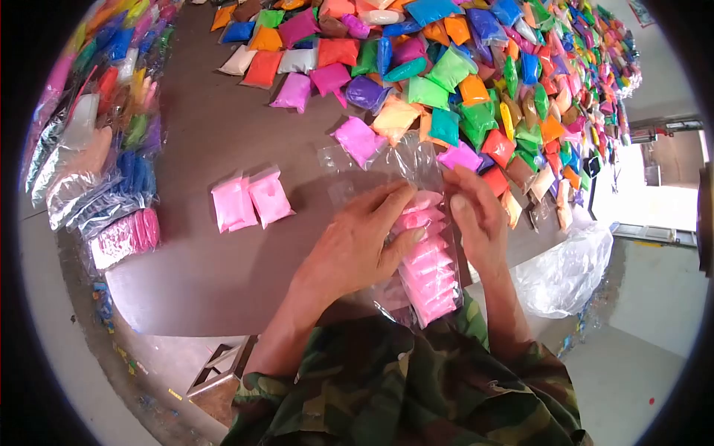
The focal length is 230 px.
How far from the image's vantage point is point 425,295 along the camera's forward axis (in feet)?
1.002

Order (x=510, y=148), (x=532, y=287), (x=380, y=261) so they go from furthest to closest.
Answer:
(x=532, y=287), (x=510, y=148), (x=380, y=261)

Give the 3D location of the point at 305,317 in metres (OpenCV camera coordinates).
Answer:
(-0.072, 0.112, 0.237)

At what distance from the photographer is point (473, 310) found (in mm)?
418

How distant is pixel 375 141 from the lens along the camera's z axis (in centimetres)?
30.1

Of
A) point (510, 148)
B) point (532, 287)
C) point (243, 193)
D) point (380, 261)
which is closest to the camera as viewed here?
point (380, 261)

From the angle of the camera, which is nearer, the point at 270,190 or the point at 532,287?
the point at 270,190

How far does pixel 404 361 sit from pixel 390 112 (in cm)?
33.7

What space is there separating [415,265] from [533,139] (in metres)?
0.311

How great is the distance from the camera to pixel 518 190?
370 mm

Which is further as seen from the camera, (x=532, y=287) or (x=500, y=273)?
(x=532, y=287)

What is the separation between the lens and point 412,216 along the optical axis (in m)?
0.291

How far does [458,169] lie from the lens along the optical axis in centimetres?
27.7

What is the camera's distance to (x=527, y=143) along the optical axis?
0.316 meters

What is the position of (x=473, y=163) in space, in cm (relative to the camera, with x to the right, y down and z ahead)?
(16.4, -8.8, 32.3)

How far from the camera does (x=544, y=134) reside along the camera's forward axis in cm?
31.5

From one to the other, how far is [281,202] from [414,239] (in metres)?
0.175

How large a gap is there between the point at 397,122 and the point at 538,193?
30.9 cm

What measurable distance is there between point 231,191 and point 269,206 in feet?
0.187

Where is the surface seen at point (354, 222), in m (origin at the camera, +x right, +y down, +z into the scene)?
(-0.014, 0.003, 0.234)

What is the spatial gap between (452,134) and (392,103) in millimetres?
96

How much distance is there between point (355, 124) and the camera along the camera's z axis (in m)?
0.290

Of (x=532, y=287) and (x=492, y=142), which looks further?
(x=532, y=287)
